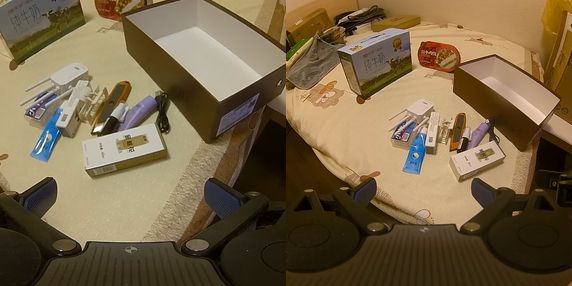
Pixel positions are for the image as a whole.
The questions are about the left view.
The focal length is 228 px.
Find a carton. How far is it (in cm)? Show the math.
Position in the image: (125, 150)
Opposite edges: (83, 160), (163, 139)
Size in the image = sqrt((163 - 83)**2 + (160 - 139)**2) = 83 px
Physical size ~ 14.6 cm
Depth = focal length * physical size / size in the image = 228 * 14.6 / 83 = 40.1 cm
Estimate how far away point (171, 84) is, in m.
0.443
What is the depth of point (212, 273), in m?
0.045
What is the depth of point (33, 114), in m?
0.473
